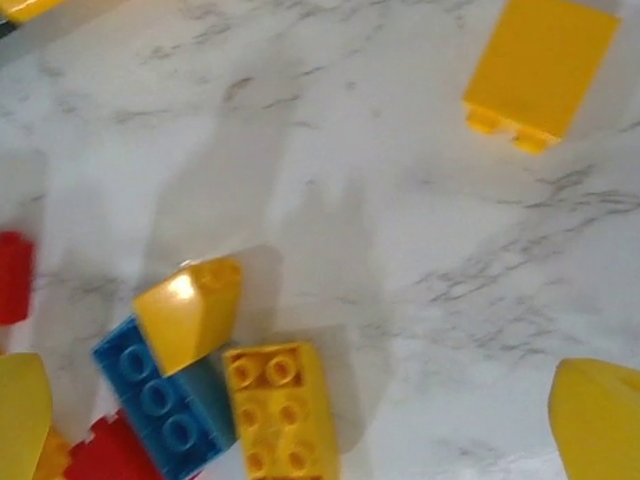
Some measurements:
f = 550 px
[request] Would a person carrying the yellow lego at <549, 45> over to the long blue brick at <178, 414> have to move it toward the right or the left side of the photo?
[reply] Left.
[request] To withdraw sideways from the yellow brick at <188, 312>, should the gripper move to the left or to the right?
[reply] Right.
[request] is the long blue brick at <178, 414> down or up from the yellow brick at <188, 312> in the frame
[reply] Down.
